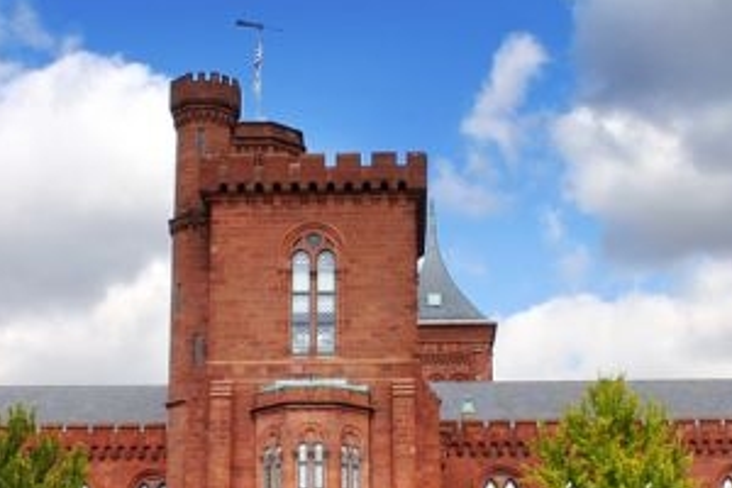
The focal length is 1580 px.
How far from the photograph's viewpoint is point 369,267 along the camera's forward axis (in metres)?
49.4

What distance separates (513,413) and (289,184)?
19.5m

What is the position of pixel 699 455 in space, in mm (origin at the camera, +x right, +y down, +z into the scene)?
(13065, 8279, 61678)

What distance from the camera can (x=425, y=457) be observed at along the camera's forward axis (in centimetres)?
4857

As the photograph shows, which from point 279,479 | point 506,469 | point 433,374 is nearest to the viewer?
point 279,479

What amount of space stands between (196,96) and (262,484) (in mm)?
15677

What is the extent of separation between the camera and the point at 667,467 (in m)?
45.2

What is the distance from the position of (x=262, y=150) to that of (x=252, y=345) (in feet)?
35.3

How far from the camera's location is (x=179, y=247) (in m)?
53.6

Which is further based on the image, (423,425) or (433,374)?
(433,374)

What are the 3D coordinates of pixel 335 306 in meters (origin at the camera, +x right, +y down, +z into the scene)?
(-0.95, 1.94, 49.00)

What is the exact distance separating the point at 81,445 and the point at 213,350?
1447cm

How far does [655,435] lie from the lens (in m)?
46.0

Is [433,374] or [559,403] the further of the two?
[433,374]

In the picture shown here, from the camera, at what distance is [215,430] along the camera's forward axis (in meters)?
47.2

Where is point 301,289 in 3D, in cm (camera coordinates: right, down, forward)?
(-202, 142, 4934)

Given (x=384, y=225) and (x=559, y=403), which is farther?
(x=559, y=403)

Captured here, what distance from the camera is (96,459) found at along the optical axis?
60.9m

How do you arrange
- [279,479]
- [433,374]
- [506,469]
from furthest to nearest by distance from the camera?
[433,374] > [506,469] > [279,479]

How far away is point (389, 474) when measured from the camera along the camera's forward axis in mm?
47102

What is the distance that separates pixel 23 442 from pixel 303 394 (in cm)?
1016

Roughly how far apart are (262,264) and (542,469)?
35.4ft

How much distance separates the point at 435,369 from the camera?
259 feet
